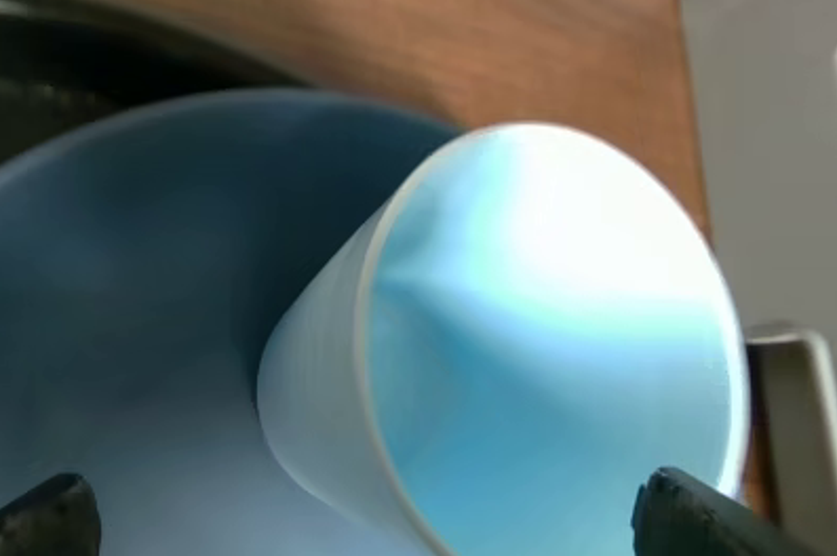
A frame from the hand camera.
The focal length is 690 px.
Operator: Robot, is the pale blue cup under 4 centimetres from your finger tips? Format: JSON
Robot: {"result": false}
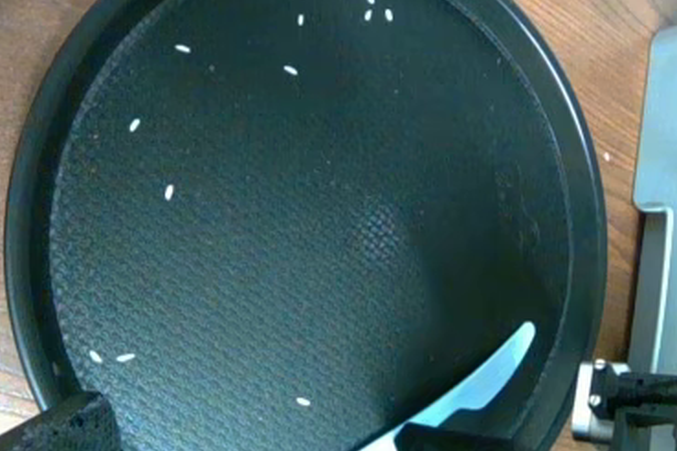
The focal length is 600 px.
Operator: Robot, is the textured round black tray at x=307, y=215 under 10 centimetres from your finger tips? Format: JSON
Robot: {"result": false}
